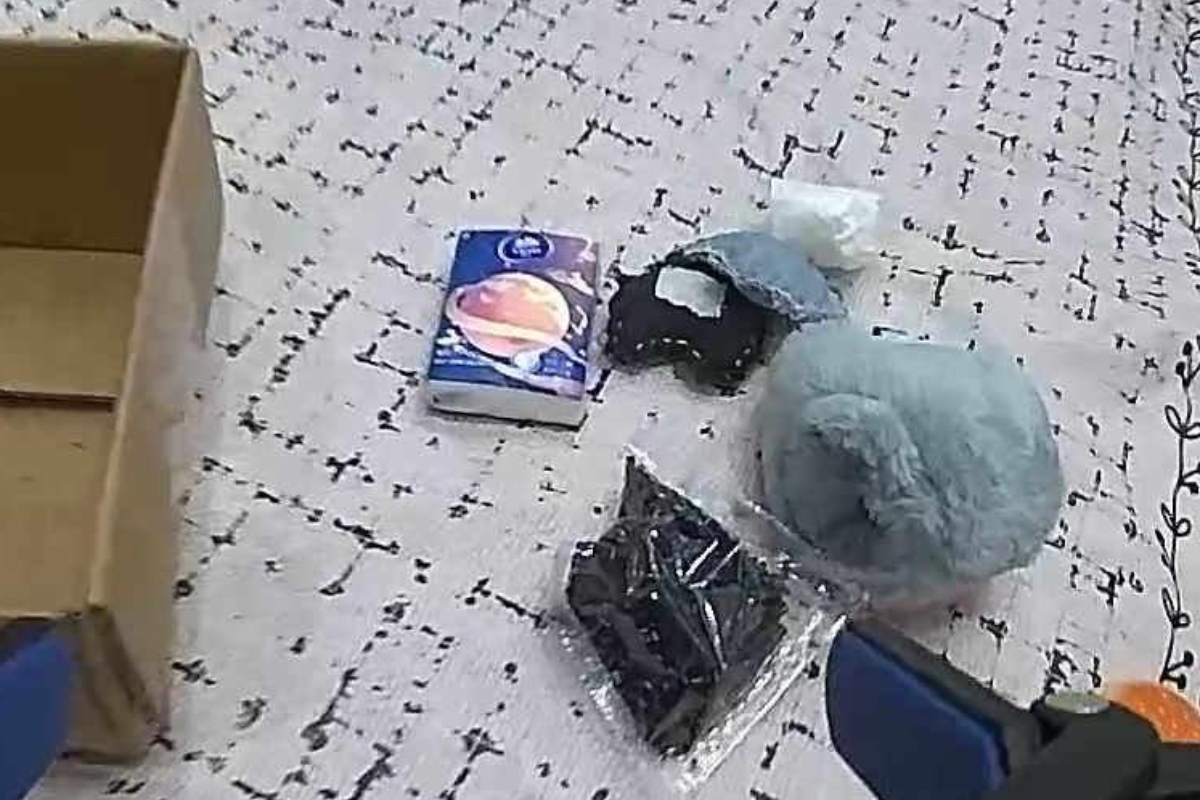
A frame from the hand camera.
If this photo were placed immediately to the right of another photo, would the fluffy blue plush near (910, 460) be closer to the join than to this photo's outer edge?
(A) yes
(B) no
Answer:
B
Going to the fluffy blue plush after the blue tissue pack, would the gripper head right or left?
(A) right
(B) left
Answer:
A
